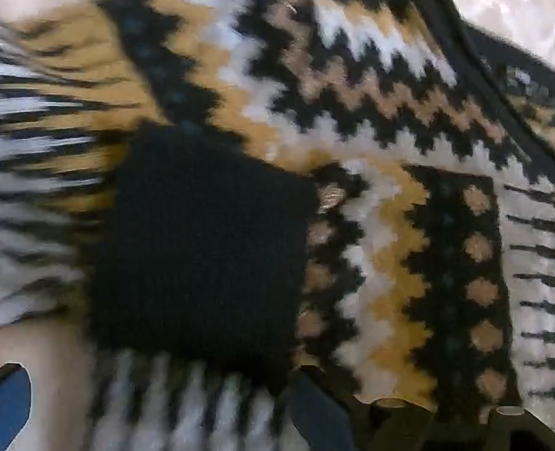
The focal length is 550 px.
I want to know how far the small knitted sweater at (351,106) is from the spot at (523,269). No need to be exact. Answer in a sentence.
=> My estimate is 9 cm.
I want to know how far the spot at (13,200) is from the spot at (112,208). No need to be exact. Answer in a sentence.
=> My estimate is 3 cm.
I want to know how far the spot at (254,185) is from the spot at (459,314). No need to be exact. Answer in a sentence.
=> My estimate is 8 cm.
I want to know how far the spot at (522,120) is from the spot at (26,431). No need to be exact. Answer in a sentence.
=> My estimate is 23 cm.
What's the depth to the spot at (13,200)? No need to be exact. Tell me briefly.
=> Roughly 14 cm from the viewpoint.
Need to know if the spot at (112,208) is further from the camera than the small knitted sweater at (351,106).
=> no
